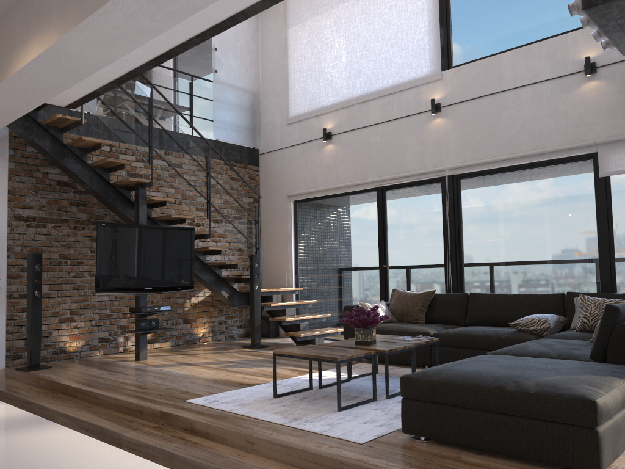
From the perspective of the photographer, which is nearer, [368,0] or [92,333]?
[92,333]

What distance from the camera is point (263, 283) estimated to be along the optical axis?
8481 millimetres

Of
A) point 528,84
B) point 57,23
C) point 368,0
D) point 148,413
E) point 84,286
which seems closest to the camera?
point 57,23

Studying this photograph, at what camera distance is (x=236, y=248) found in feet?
26.9

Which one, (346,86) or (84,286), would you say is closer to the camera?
(84,286)

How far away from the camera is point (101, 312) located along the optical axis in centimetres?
658

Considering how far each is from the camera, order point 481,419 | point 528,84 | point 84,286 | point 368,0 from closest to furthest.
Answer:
1. point 481,419
2. point 528,84
3. point 84,286
4. point 368,0

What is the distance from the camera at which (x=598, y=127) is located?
527 centimetres

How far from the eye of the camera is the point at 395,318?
593 cm

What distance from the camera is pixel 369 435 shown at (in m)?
3.01

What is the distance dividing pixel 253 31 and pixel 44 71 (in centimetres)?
575

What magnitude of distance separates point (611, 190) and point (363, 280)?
10.3 ft

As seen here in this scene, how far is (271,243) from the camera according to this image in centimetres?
840

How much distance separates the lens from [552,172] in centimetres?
564

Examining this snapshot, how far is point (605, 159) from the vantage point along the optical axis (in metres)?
5.21

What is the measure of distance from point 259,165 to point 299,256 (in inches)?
65.7

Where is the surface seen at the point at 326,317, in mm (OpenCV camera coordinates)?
(195, 1063, 7670)

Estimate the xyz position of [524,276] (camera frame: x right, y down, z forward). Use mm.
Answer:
(2272, 359, 5798)

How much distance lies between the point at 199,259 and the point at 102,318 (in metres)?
1.38

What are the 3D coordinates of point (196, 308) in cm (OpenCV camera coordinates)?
(-163, 92, 760)

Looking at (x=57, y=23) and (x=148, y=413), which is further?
(x=148, y=413)

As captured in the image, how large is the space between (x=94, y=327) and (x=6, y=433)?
631 cm

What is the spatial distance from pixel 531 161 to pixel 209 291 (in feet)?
15.1
